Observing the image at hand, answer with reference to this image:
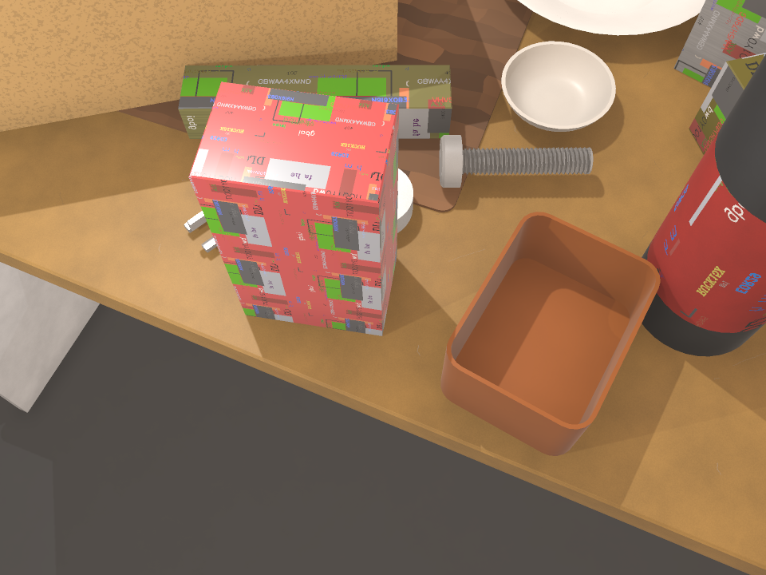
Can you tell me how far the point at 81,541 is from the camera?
1337 millimetres

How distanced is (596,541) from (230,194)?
1160 mm

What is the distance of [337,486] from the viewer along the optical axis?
1.376 meters

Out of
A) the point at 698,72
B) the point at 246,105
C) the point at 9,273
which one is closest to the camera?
the point at 246,105

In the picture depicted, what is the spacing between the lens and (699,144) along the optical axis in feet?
1.902

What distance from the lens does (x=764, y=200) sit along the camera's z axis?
36.1 cm

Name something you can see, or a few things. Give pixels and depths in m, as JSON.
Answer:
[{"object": "box", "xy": [302, 203], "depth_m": 0.378}, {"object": "bowl", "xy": [558, 85], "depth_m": 0.605}]

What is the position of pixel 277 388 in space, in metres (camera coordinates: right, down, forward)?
(-0.205, 0.196, 1.461)

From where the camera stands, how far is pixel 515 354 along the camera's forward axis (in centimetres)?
50.3

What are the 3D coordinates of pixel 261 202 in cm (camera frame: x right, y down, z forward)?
(-6.2, -4.3, 38.4)

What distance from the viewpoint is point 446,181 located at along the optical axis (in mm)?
541

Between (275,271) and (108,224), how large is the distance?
17.6 cm

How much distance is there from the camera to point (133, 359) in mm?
1491

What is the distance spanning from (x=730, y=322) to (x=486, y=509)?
3.203 ft

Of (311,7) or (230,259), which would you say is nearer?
(230,259)

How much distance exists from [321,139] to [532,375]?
21.8 cm

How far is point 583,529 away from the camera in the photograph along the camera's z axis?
1.338 m

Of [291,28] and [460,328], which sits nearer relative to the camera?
[460,328]
